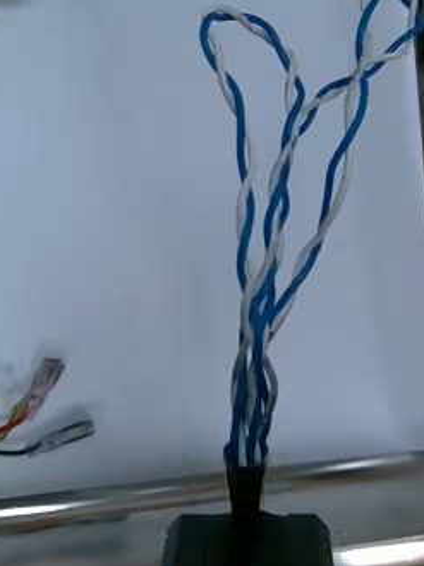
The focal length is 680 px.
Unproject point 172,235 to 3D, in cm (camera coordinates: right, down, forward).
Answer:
(-1.2, -1.5, 21.5)

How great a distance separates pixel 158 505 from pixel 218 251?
8.8cm

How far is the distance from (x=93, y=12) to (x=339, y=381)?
0.460 feet

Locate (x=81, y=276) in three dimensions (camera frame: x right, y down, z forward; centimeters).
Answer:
(-4.1, -0.2, 21.9)

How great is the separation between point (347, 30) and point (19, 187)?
0.111m

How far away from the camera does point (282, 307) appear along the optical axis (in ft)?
0.694

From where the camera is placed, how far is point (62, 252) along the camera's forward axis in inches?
8.55

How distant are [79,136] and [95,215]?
25 millimetres

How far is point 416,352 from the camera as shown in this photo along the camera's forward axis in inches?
8.81

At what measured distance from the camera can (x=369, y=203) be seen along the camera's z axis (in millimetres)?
210

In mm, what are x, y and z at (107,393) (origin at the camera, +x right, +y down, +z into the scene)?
(-34, 36, 231)

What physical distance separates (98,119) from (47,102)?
16 millimetres

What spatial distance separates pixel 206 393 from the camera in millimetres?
230

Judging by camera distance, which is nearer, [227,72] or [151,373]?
[227,72]

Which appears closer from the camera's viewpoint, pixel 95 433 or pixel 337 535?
pixel 337 535

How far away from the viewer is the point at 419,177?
20.7 centimetres

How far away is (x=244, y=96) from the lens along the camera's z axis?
0.201 meters

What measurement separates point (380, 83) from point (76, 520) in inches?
6.82

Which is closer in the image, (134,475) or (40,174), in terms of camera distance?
(40,174)

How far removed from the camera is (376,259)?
0.706ft

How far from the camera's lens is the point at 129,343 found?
0.226 m
